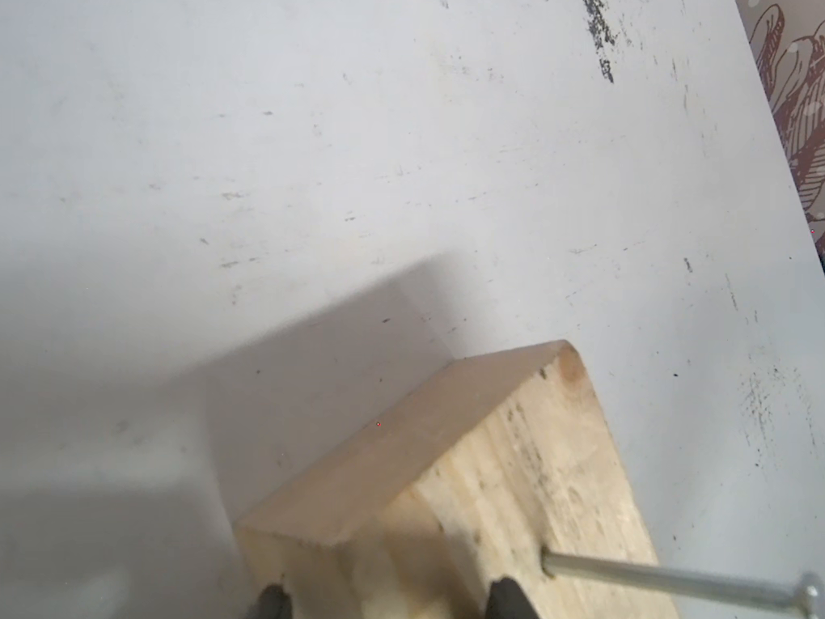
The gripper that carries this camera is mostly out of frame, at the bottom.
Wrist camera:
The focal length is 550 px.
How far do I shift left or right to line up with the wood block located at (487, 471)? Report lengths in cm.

1.9 cm to the right

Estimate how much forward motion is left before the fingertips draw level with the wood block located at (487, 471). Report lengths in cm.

About 1.6 cm

